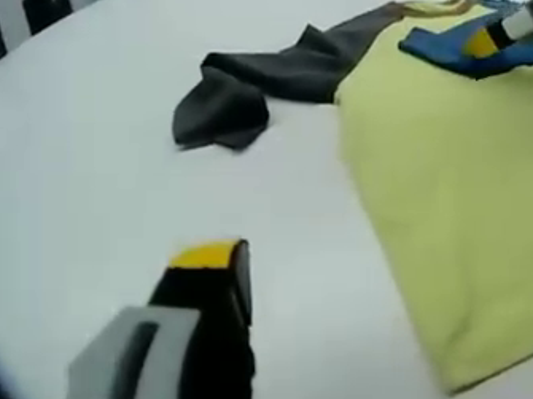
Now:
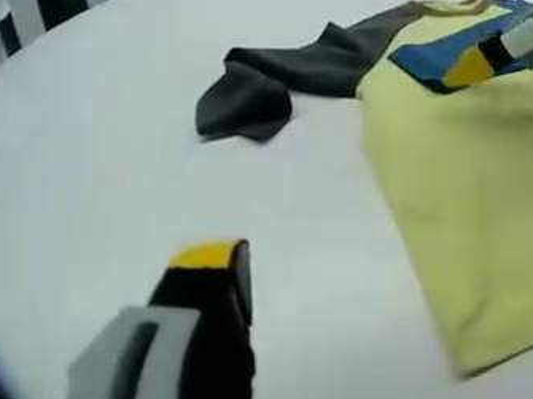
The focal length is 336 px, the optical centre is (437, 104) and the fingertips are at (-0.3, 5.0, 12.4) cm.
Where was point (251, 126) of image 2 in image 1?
[228, 134]
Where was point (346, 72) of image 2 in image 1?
[325, 76]
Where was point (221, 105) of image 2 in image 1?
[198, 112]
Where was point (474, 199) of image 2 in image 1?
[459, 204]
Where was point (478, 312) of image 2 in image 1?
[466, 323]
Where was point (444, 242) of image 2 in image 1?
[429, 249]
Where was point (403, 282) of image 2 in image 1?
[385, 294]
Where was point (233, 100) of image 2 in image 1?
[209, 107]
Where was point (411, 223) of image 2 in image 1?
[392, 231]
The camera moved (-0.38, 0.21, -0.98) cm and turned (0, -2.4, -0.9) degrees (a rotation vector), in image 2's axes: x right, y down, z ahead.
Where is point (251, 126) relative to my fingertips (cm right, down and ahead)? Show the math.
In image 1: (228, 134)
Lens distortion: too large to triangulate
Estimated depth ≈ 26.8 cm
Right of the camera ≈ -16.6 cm
Down from the camera ≈ 2.1 cm
Offset = (right, down, depth) - fingertips = (-16.6, 2.1, 26.8) - (-0.3, 5.0, 12.4) = (-16.3, -2.9, 14.4) cm
Between the fingers? no
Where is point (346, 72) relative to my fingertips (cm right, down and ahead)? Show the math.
In image 1: (325, 76)
Lens distortion: small
Without the rotation = (325, 76) rotated by (0, 2.4, 0.9) degrees = (341, 75)
Shift in x = 341 - 346 = -5 px, too small to triangulate
Estimated depth ≈ 32.4 cm
Right of the camera ≈ -9.1 cm
Down from the camera ≈ -3.2 cm
Offset = (right, down, depth) - fingertips = (-9.1, -3.2, 32.4) - (-0.3, 5.0, 12.4) = (-8.8, -8.2, 20.0) cm
Between the fingers? no
